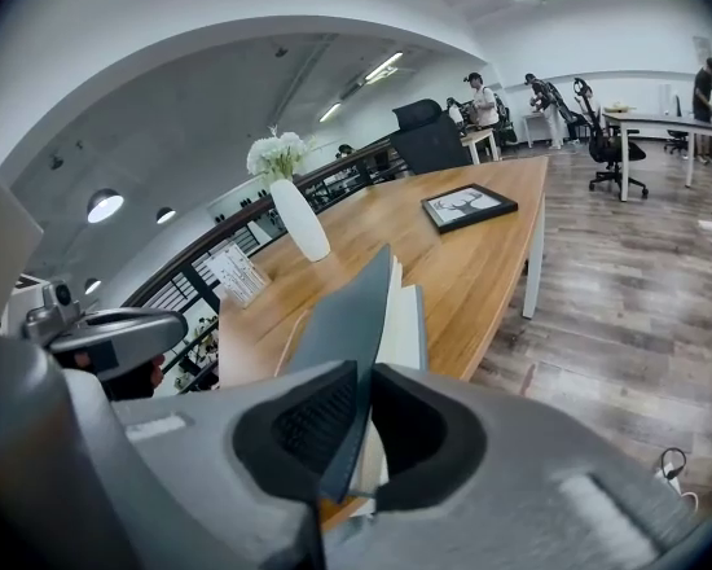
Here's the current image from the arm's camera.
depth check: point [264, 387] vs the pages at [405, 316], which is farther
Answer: The pages at [405, 316]
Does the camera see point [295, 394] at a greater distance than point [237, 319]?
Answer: No
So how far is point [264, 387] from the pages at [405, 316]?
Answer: 6.6 inches
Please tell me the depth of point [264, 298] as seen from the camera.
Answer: 17.1 inches
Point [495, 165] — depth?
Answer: 20.2 inches
